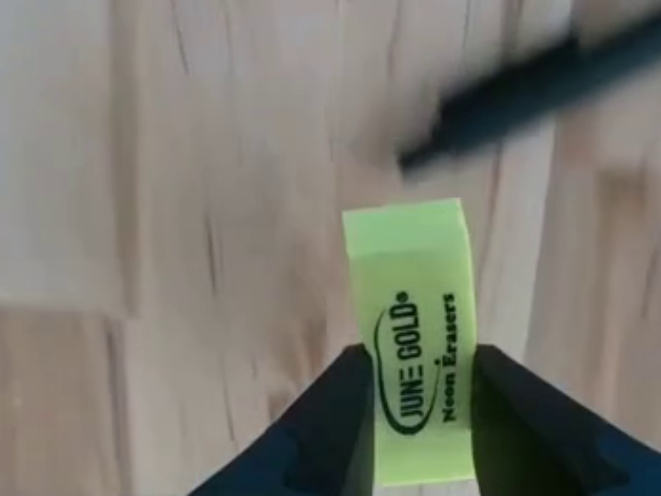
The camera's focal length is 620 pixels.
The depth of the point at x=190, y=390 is 0.148m.
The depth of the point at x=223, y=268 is 0.141m.
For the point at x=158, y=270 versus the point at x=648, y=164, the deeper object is the point at x=158, y=270.
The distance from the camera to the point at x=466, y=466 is 0.102m.
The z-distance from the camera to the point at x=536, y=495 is 0.070m.
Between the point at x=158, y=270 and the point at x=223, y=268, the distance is 0.015m.
